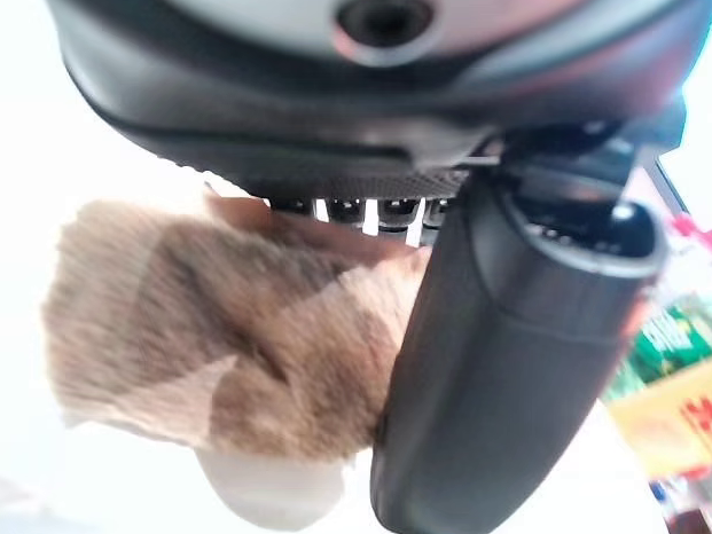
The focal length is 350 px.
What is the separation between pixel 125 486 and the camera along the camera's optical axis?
93 mm

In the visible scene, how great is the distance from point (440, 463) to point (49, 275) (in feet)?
0.355

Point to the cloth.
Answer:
(223, 339)

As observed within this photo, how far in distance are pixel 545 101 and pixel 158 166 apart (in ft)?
0.647

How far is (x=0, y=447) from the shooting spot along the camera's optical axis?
8.9 cm

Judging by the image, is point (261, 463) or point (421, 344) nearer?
point (421, 344)

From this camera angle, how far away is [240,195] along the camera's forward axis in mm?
108

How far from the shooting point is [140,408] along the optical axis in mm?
91

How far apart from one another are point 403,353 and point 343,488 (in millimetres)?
52

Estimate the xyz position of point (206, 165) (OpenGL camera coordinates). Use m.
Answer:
(-0.029, 0.020, -0.071)

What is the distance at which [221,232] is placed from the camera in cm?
10.0

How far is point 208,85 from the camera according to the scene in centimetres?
5.0

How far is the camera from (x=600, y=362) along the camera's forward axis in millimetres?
50

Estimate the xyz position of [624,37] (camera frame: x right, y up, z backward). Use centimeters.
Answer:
(2.9, 2.5, -3.7)

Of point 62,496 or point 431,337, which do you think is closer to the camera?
point 431,337

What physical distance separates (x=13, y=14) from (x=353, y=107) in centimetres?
14.6

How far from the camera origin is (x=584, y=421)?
0.056 metres
